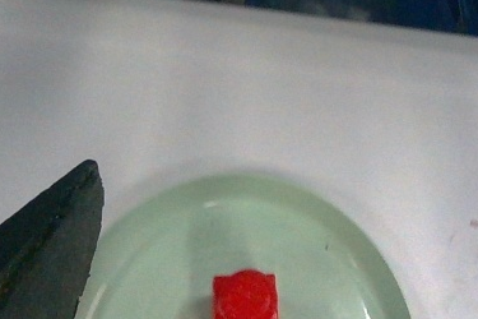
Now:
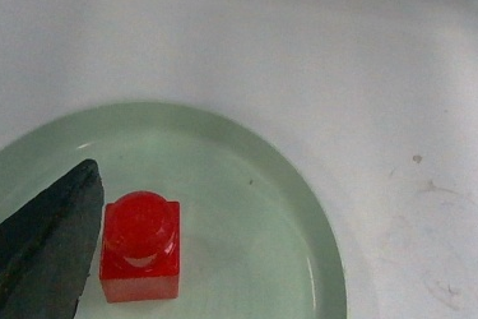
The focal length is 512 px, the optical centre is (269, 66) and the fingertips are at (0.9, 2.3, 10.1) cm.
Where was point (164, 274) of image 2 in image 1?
out of view
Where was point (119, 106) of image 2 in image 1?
[208, 180]
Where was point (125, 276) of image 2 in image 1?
out of view
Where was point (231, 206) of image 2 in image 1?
[311, 272]
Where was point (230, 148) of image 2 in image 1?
[307, 217]
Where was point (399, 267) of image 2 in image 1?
out of view
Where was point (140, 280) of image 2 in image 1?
out of view
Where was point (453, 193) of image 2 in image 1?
out of view
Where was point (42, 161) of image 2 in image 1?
[144, 231]
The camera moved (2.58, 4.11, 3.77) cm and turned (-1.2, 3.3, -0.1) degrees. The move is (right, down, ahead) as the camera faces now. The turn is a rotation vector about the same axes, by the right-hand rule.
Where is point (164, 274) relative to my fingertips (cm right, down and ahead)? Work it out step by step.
In image 1: out of view, so can't triangulate
Estimated depth ≈ 20.0 cm
Right of the camera = (x − centre x) × depth ÷ focal length = (164 − 269) × 20.0 ÷ 512 = -4.1 cm
Down from the camera = (y − centre y) × depth ÷ focal length = (274 − 66) × 20.0 ÷ 512 = 8.1 cm
Offset = (right, down, depth) − fingertips = (-4.1, 8.1, 20.0) − (0.9, 2.3, 10.1) = (-5.0, 5.8, 9.9) cm
Would the fingertips close on that exact spot? no
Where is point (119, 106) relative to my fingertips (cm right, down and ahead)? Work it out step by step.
In image 1: (208, 180)
Lens distortion: small
With the camera's turn undone = (208, 180) rotated by (1.2, -3.3, 0.1) degrees = (178, 170)
Parallax in y = 170 − 106 = 64 px
Pixels from centre = 170 − 66 = 104 px
Depth = (focal length × move down − pixels from centre × move ahead) ÷ parallax = (512 × 4.11 − 104 × 3.77) ÷ 64 = (2104.32 − 392.08) ÷ 64 = 1712.24 ÷ 64 = 26.8 cm
Right of the camera = (x − centre x) × depth ÷ focal length = (119 − 269) × 26.8 ÷ 512 = -7.9 cm
Down from the camera = (y − centre y) × depth ÷ focal length = (106 − 66) × 26.8 ÷ 512 = 2.1 cm
Offset = (right, down, depth) − fingertips = (-7.9, 2.1, 26.8) − (0.9, 2.3, 10.1) = (-8.8, -0.2, 16.7) cm
Would the fingertips close on that exact spot? no
